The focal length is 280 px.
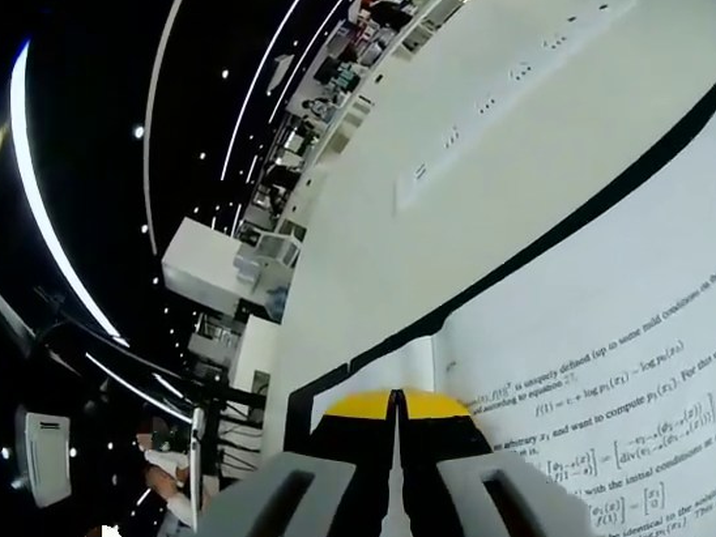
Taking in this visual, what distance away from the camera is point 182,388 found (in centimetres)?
46.8

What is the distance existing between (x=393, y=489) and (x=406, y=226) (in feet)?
0.611

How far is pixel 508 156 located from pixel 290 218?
9.232 ft

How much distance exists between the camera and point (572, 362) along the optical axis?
59 millimetres

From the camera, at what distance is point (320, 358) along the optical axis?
0.937ft

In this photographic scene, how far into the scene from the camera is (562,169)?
96 millimetres

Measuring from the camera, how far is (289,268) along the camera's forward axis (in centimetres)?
335.2

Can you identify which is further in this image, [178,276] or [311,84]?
[311,84]

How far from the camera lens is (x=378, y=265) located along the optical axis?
9.56 inches

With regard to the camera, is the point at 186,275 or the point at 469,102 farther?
the point at 186,275

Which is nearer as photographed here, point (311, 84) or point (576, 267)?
point (576, 267)

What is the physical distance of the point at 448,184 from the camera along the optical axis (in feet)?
0.607

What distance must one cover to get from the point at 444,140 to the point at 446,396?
0.686ft

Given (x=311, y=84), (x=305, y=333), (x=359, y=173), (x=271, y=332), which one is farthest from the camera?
(x=311, y=84)

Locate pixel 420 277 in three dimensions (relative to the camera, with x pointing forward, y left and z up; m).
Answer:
(0.175, -0.040, -0.006)

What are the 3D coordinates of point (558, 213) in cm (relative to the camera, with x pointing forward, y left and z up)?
(9.2, -8.3, 2.4)

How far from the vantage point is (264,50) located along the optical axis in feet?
11.625

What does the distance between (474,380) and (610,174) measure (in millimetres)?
100

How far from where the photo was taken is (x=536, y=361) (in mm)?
70

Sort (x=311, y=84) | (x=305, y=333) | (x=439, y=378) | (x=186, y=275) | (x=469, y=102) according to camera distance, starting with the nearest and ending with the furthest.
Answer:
(x=439, y=378)
(x=469, y=102)
(x=305, y=333)
(x=186, y=275)
(x=311, y=84)

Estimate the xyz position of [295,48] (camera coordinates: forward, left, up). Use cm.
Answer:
(454.2, 154.1, 479.7)

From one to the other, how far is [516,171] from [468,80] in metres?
0.175

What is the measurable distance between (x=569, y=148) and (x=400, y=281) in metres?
0.141
